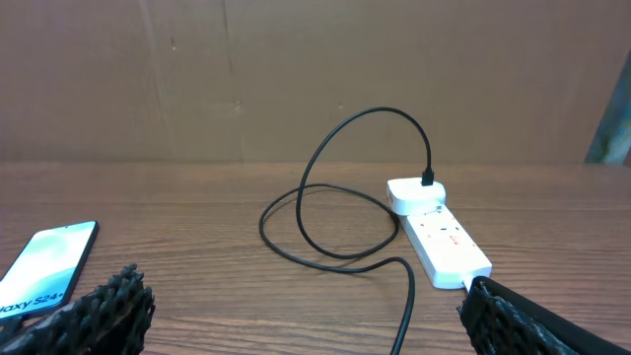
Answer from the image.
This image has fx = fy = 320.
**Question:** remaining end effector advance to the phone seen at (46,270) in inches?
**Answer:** About 8.1 inches.

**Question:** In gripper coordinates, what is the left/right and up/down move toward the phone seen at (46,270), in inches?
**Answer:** Go 11.9 inches left and 6.9 inches down.

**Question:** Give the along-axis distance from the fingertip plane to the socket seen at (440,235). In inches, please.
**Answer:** Around 9.4 inches forward.

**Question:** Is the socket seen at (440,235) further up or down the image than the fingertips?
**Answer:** In the image, the socket seen at (440,235) appears further up.

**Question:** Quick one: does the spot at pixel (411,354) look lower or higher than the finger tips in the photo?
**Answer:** The spot at pixel (411,354) is lower in the photo.

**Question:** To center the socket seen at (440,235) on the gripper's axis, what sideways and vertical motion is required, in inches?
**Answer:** It's 5.8 inches right and 5.7 inches down.

